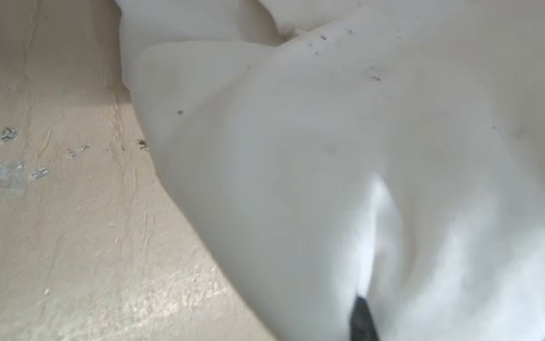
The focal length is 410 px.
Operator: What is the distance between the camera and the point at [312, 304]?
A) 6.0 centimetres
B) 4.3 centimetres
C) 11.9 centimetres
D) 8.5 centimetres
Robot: D
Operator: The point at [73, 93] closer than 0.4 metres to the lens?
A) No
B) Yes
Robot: B
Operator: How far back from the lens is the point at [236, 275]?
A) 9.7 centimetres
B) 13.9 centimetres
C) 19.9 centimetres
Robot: A
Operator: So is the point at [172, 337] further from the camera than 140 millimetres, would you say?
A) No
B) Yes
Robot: B
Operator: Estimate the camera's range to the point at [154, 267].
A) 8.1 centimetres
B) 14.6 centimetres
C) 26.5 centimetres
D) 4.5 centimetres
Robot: C
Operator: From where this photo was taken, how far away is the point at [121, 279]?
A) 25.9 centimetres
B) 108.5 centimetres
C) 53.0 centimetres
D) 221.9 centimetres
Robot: A
